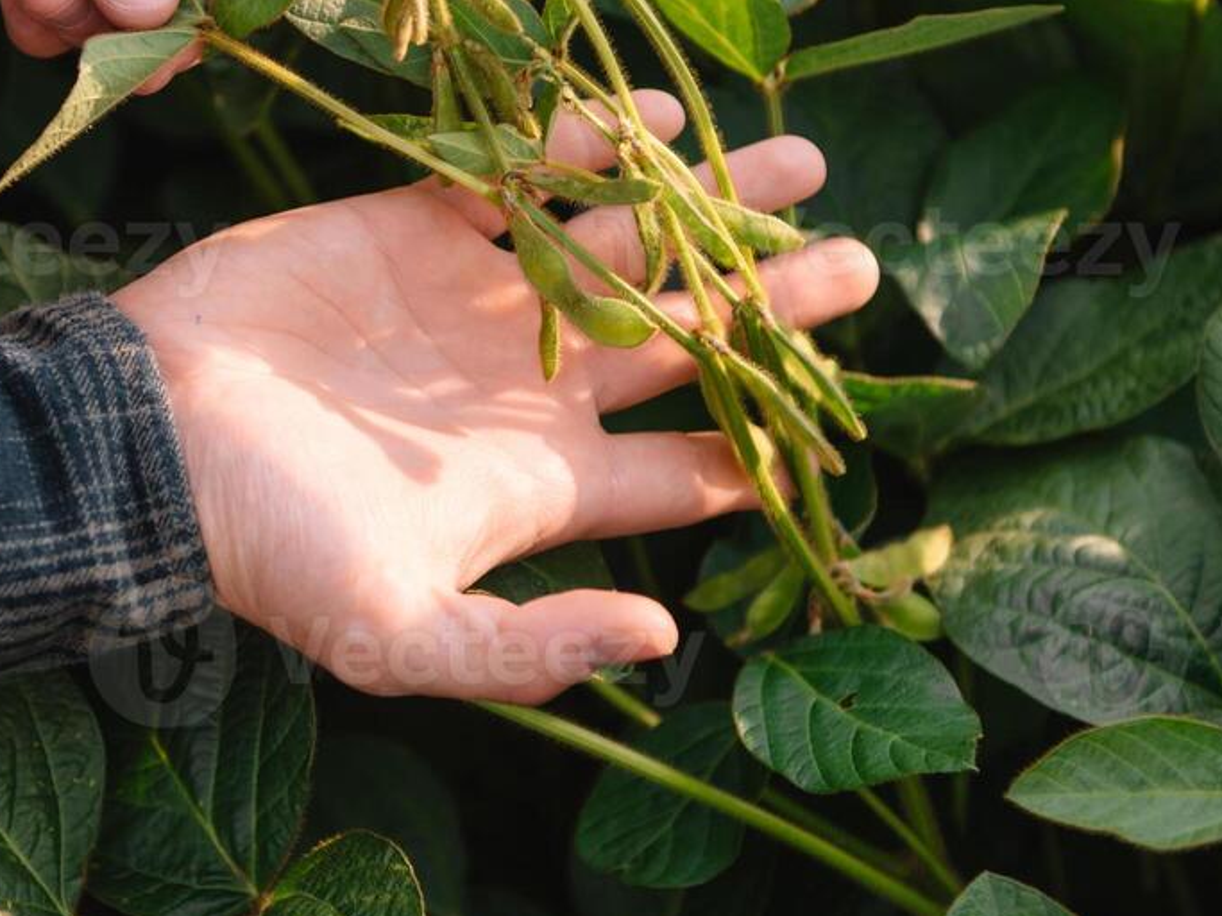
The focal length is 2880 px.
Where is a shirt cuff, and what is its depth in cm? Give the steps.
Position in the image: (42, 491)
Edge pixels: (16, 312), (67, 664)
Apparent span = √((67 − 16)² + (664 − 312)²) = 356 px
Physical span ≈ 8.8 cm
Depth = focal length × physical span ÷ apparent span = 2880 × 8.8 ÷ 356 = 71.2 cm
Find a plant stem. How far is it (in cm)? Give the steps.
Position in the image: (723, 802)
Edge pixels: (482, 703), (940, 907)
Apparent span = √((940 − 482)² + (907 − 703)²) = 501 px
Physical span ≈ 13.0 cm
Depth = focal length × physical span ÷ apparent span = 2880 × 13.0 ÷ 501 = 74.7 cm
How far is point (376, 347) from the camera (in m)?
0.792
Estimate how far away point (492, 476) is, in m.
0.761
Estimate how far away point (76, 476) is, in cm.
71.6
